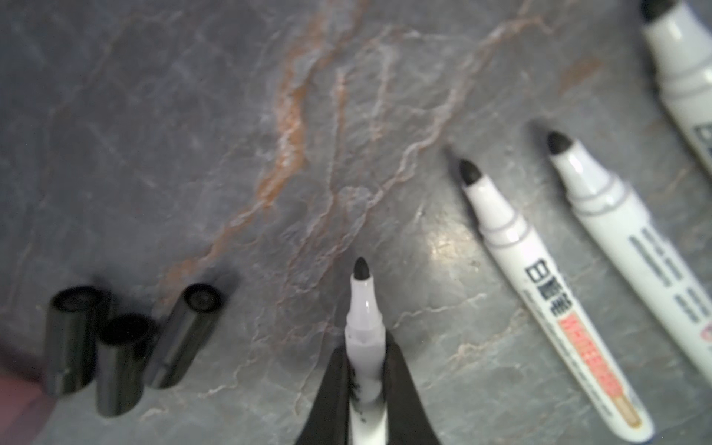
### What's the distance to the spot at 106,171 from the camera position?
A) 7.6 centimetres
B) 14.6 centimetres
A

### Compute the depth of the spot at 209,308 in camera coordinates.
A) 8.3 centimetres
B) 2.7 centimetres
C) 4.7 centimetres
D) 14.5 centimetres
A

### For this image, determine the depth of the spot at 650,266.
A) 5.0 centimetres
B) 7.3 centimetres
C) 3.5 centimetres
B

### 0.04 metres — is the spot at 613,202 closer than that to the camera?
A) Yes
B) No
B

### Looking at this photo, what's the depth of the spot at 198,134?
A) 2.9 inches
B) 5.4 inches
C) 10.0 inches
A

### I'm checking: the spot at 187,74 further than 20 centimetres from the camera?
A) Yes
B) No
B

